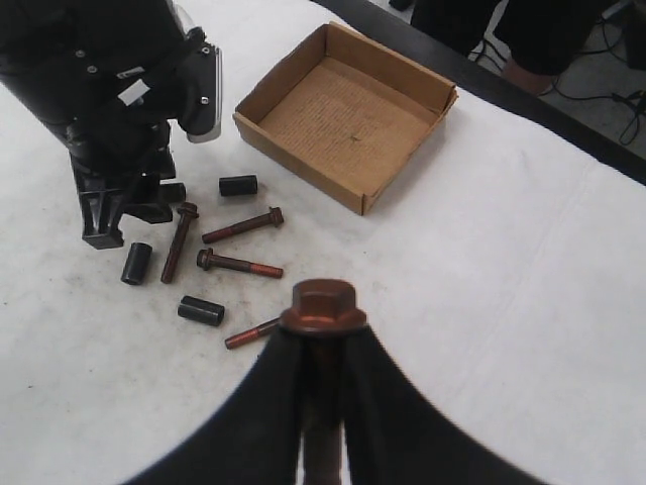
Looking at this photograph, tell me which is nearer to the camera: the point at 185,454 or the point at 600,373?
the point at 185,454

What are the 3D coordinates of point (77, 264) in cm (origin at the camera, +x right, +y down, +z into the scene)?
(-22.0, 4.0, 44.4)

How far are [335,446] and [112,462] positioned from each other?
329mm

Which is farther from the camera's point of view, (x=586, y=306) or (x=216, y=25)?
(x=216, y=25)

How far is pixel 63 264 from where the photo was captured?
445mm

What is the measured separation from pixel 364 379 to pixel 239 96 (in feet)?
1.56

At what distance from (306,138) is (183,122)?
0.19 m

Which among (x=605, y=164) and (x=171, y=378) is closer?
(x=171, y=378)

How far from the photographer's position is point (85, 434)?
0.38 m

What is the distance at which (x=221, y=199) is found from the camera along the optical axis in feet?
1.55

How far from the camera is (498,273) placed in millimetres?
434

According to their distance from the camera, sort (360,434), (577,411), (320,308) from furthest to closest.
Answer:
(577,411) → (320,308) → (360,434)

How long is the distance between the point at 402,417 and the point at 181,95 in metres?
0.29

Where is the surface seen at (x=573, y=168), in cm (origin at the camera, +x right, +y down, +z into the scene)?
(23.9, -4.9, 47.8)

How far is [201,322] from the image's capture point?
1.355 ft

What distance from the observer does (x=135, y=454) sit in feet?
1.23

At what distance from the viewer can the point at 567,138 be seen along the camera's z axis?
0.49 meters

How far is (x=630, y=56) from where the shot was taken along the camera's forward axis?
1.45 metres

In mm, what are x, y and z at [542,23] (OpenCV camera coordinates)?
(364, -326, 833)

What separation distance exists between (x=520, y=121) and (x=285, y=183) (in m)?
0.24

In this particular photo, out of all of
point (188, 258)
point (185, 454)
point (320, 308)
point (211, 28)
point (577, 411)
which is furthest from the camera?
point (211, 28)

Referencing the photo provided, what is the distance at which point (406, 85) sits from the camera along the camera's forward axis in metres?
0.51

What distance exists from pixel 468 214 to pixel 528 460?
0.20m
